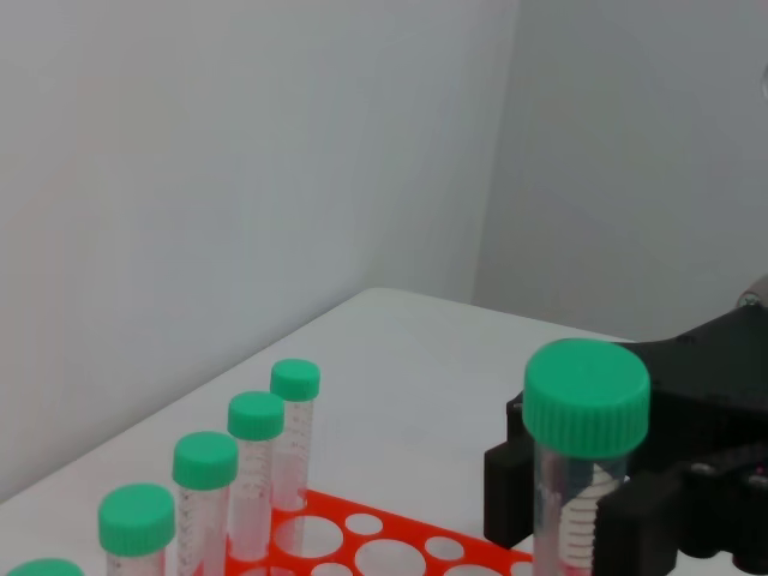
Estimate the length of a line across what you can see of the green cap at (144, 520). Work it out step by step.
Actual span ≈ 2.0 cm
Edge pixels: (99, 520), (173, 520)
Span in pixels = 173 - 99 = 74 px
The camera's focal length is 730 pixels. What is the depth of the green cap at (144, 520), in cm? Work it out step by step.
Depth = focal length × actual span / span in pixels = 730 × 2.0 / 74 = 19.7 cm
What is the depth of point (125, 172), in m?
0.440
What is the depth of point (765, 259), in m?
1.077
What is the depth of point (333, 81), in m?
0.643
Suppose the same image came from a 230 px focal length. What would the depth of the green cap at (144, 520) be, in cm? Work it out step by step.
Depth = focal length × actual span / span in pixels = 230 × 2.0 / 74 = 6.2 cm
